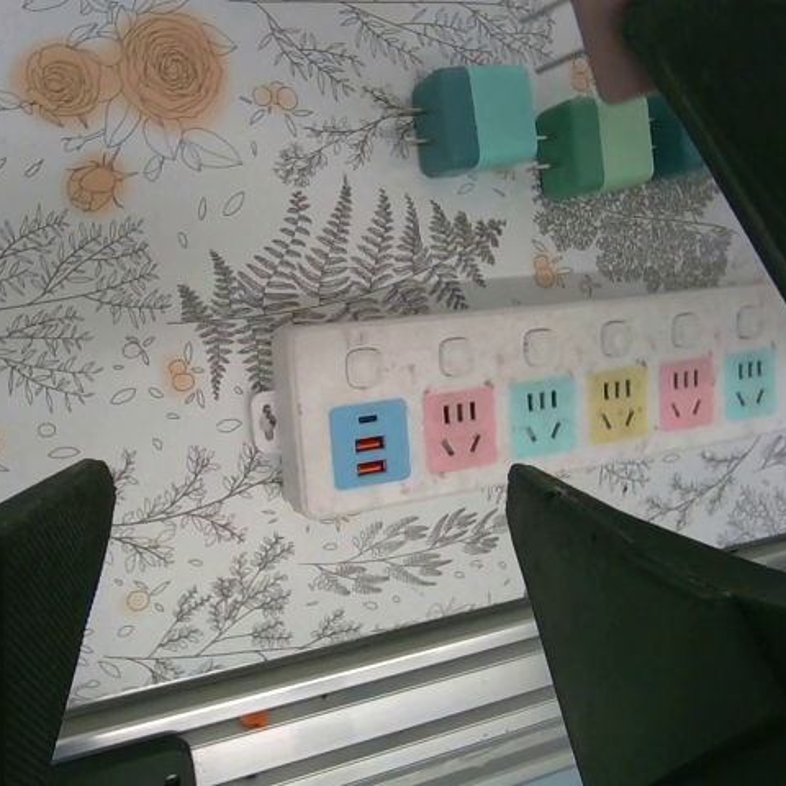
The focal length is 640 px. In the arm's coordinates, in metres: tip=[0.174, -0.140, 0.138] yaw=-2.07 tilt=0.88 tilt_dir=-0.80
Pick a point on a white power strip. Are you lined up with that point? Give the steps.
White power strip: pixel (397, 410)
Going straight down, the gripper lands at: (209, 428)
Error right in the picture ≈ 0.072 m
Error up in the picture ≈ 0.008 m
Picture right, in the arm's axes = (cos(yaw), sin(yaw)) = (cos(-2.07), sin(-2.07)) = (-0.479, -0.878)
Picture up, in the arm's axes = (-sin(yaw), cos(yaw)) = (0.878, -0.479)
Move = error right · picture right + error up · picture up = 0.072 · (-0.479, -0.878) + 0.008 · (0.878, -0.479) = (-0.027, -0.067) m
New position = tip + move = (0.174, -0.140) + (-0.027, -0.067) = (0.147, -0.207) m
Length of the move = √((-0.027)² + (-0.067)²) = 0.072 m
Lined up (within 0.02 m)? 0.072 ≥ 0.02, so no
